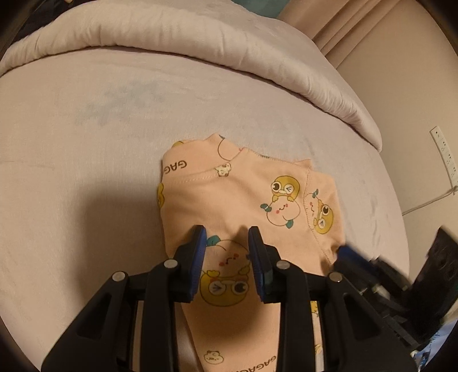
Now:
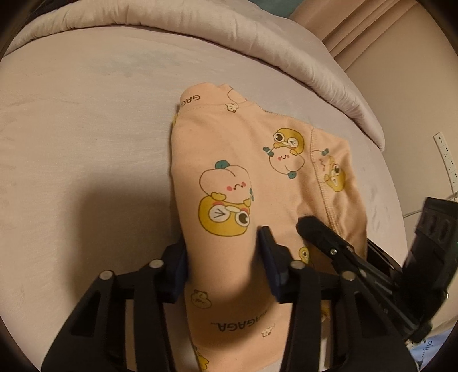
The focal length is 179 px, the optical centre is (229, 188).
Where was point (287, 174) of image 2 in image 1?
[285, 225]
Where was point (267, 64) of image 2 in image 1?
[259, 78]
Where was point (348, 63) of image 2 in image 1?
[340, 60]
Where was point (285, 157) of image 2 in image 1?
[283, 208]
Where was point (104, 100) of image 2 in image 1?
[82, 163]
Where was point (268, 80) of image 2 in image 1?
[262, 101]
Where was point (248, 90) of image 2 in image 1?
[241, 121]
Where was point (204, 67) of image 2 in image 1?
[190, 98]
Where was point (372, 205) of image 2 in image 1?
[372, 220]
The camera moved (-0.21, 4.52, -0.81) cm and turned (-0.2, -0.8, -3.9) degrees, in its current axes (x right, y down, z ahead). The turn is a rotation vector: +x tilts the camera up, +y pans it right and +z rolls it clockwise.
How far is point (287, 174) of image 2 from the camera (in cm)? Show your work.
Match in image 1: (285, 225)
Lens distortion: small
Without the rotation = (285, 225) rotated by (0.2, 0.8, 3.9) degrees = (285, 228)
Disparity in y = 228 - 174 = 54 px
Pixels from centre = 228 - 188 = 40 px
Depth = (focal length * move down - pixels from centre * move ahead) / disparity = (179 * 4.52 - 40 * (-0.81)) / 54 = (809.08 - (-32.4)) / 54 = 841.48 / 54 = 15.6 cm
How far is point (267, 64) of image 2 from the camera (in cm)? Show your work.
Match in image 1: (259, 78)
Lens distortion: too large to triangulate
Depth by eye ≈ 26.1 cm
